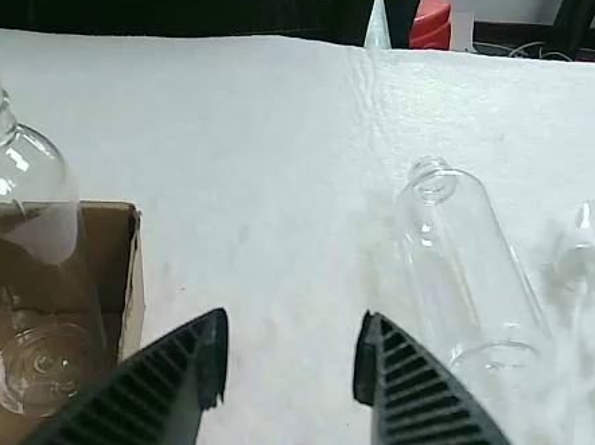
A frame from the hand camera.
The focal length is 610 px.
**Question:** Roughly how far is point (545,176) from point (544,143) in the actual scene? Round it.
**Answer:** 0.03m

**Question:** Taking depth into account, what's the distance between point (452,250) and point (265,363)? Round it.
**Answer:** 0.11m

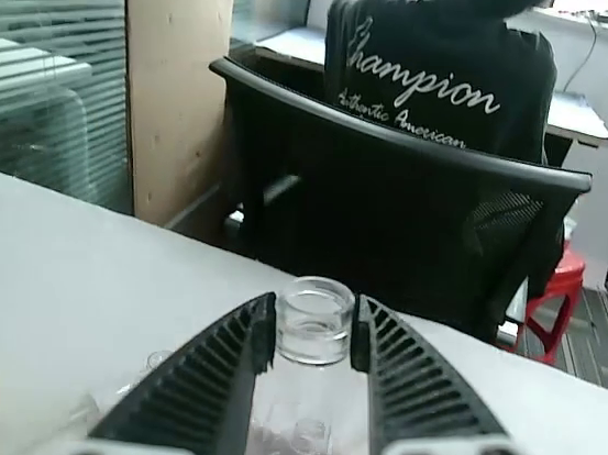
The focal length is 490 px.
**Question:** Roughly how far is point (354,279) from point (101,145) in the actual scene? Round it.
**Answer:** 0.69m

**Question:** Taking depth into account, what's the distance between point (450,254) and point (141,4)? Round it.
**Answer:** 0.84m

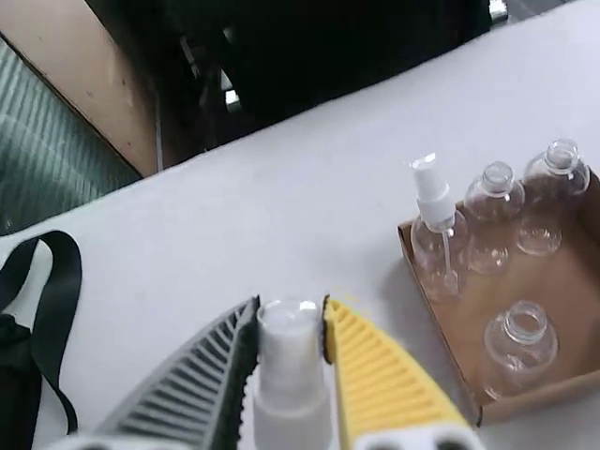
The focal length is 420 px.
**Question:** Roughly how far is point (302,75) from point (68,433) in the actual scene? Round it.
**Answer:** 0.55m

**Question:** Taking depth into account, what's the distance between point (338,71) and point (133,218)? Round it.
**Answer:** 0.38m

